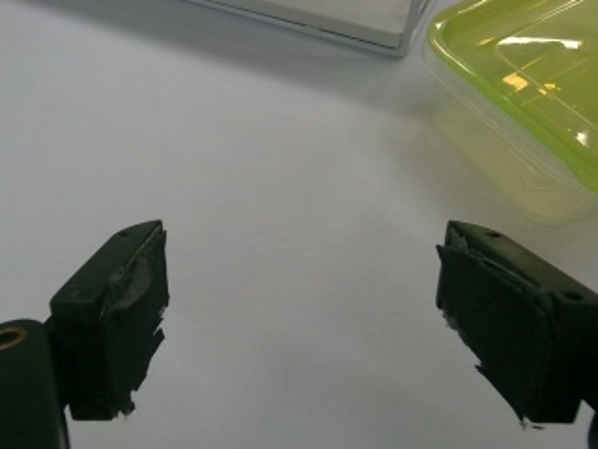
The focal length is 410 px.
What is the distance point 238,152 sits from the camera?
0.216 metres

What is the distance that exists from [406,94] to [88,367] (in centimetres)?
21.6

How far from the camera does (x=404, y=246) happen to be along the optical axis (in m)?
0.187

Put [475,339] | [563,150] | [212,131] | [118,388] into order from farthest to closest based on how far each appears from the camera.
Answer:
[212,131] → [563,150] → [475,339] → [118,388]

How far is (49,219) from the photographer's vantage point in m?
0.197

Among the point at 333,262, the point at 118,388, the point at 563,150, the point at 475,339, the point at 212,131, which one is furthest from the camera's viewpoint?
the point at 212,131

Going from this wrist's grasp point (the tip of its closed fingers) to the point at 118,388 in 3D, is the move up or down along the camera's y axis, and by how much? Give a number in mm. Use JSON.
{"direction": "down", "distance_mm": 22}

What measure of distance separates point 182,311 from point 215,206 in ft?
0.178

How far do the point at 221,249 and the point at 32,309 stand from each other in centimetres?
8.9

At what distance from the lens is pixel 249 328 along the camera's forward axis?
0.169 meters

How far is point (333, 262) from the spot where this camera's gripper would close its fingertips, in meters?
0.073

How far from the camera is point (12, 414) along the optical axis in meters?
0.048

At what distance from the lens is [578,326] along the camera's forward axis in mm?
68

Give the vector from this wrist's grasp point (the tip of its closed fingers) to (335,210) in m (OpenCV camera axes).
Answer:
(0.017, -0.013, 0.084)

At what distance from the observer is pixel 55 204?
201mm

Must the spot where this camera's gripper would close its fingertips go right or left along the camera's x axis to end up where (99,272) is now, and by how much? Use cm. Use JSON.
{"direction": "left", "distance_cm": 3.7}

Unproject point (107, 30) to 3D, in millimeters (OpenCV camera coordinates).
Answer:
(-133, -134, 270)

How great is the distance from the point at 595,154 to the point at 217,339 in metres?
0.157

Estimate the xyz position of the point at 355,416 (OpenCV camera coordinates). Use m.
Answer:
(0.021, 0.071, 0.153)

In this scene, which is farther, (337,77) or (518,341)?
(337,77)

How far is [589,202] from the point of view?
197 mm

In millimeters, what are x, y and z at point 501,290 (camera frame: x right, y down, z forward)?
(38, 13, 80)

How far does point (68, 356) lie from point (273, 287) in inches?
4.58

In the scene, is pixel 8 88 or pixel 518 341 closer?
pixel 518 341

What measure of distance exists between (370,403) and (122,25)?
11.04 inches

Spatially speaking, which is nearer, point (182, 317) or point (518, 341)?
point (518, 341)

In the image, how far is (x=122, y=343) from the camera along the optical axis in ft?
0.233
